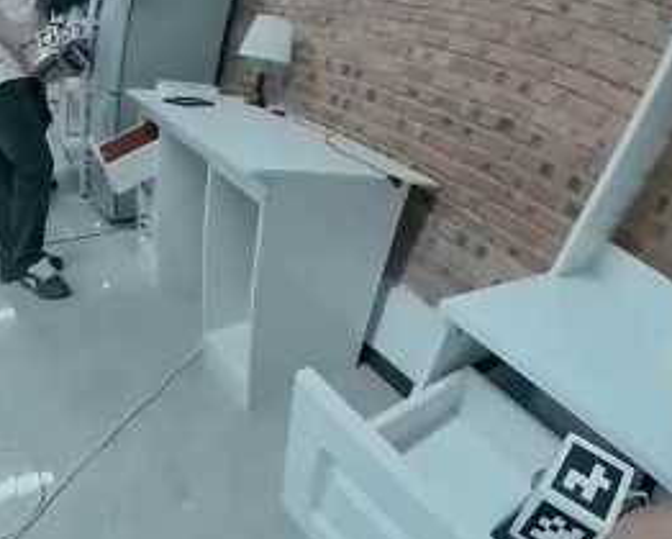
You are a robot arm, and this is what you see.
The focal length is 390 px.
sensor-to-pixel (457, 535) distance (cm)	21.3
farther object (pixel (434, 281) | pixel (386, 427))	pixel (434, 281)
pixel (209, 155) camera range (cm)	99.4
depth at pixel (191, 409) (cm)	116.7
